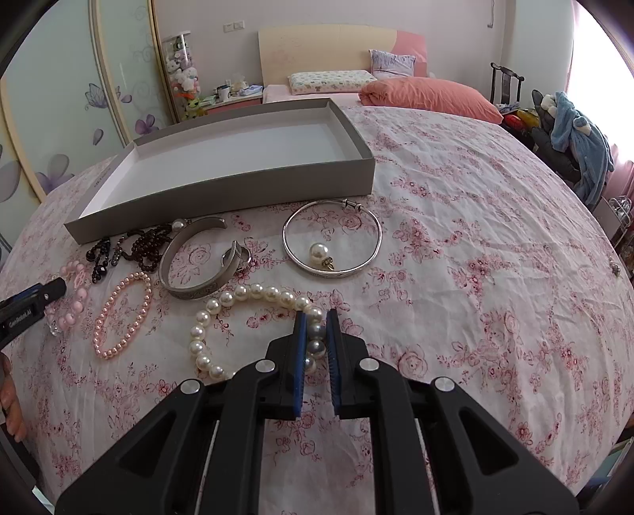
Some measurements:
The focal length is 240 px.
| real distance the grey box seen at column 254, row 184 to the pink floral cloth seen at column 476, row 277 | 17.3 cm |
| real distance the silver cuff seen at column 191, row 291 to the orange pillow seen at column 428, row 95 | 123.0 cm |
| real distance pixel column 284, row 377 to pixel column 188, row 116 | 226.5 cm |
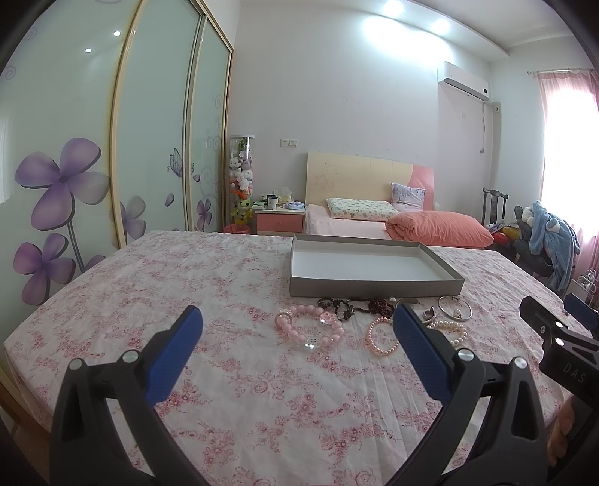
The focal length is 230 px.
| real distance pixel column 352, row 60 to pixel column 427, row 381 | 282.5 cm |
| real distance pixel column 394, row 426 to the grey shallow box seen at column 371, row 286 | 22.4 cm |
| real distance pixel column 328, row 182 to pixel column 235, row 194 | 96.3 cm |
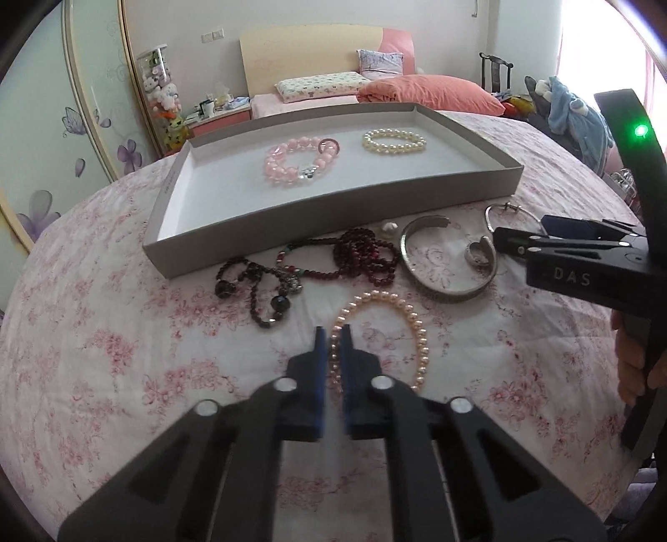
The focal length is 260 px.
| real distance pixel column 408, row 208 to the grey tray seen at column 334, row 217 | 5.8 cm |
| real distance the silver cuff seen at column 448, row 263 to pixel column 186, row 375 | 17.5 cm |
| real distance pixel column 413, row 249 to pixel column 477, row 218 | 7.4 cm |
